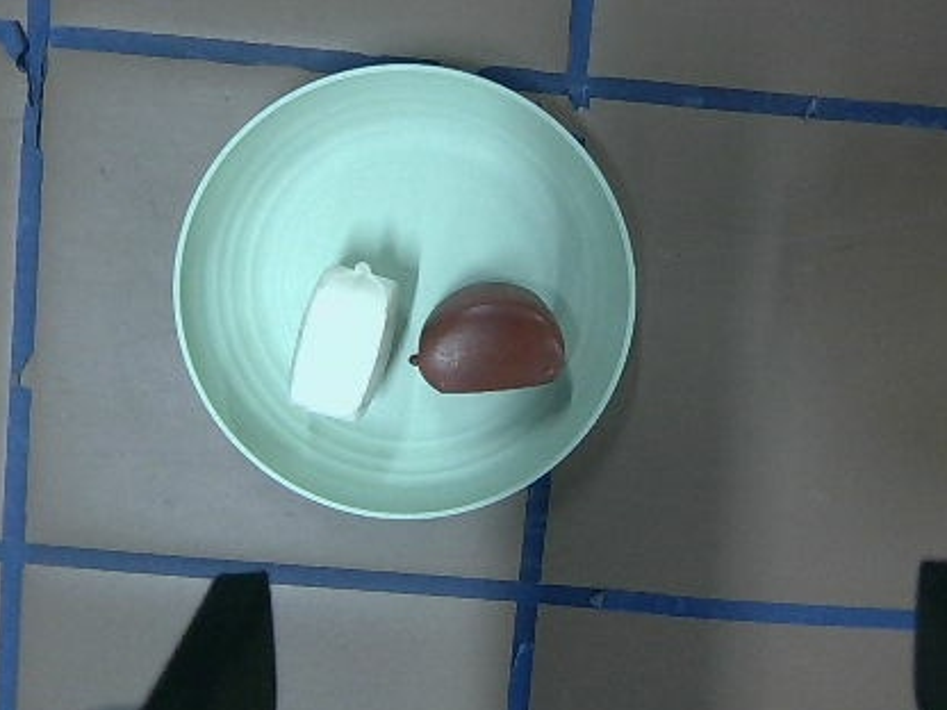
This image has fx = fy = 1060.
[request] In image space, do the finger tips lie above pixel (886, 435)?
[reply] no
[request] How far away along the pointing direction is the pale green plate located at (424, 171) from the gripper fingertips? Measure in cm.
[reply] approx. 32.5 cm
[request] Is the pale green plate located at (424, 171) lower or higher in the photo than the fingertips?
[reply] higher
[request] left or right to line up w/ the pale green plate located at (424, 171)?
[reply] left
